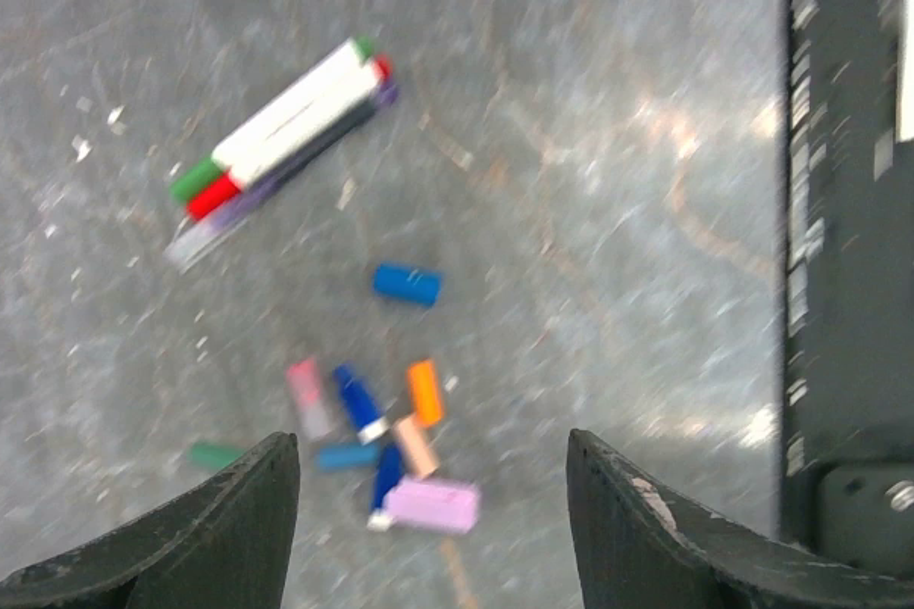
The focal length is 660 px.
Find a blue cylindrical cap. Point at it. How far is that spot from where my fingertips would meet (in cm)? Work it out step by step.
Where the fingertips would meet: pixel (430, 447), depth ≈ 14.9 cm
Blue cylindrical cap: pixel (403, 281), depth ≈ 31.6 cm
Ahead = object depth - fingertip depth = 31.6 - 14.9 = 16.7 cm
Right of the fingertips ≈ -1.5 cm
Down from the fingertips ≈ -5.9 cm
Straight-line distance = √(ahead² + right² + down²) = √(16.7² + (-1.5)² + (-5.9)²) = 17.8 cm
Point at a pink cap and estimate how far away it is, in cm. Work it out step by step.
Pixel: (426, 503)
Opposite edges: (385, 498), (478, 510)
Span in the image = √((478 - 385)² + (510 - 498)²) = 94 px
True span ≈ 4.6 cm
Depth = focal length · true span / span in the image = 660 · 4.6 / 94 = 32.3 cm
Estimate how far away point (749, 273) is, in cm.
31.5
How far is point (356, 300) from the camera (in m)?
0.332
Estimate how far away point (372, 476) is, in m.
0.340
